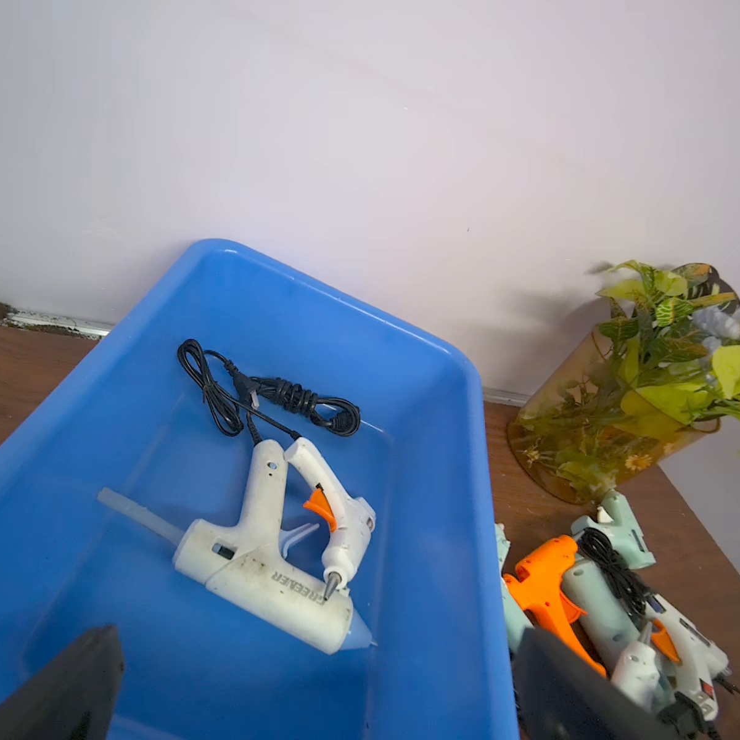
Best lateral move for the gripper to clear the white glue gun seen at (348,515): left.
compared to the orange glue gun seen at (541,599), the white glue gun seen at (348,515) is more to the left in this shot.
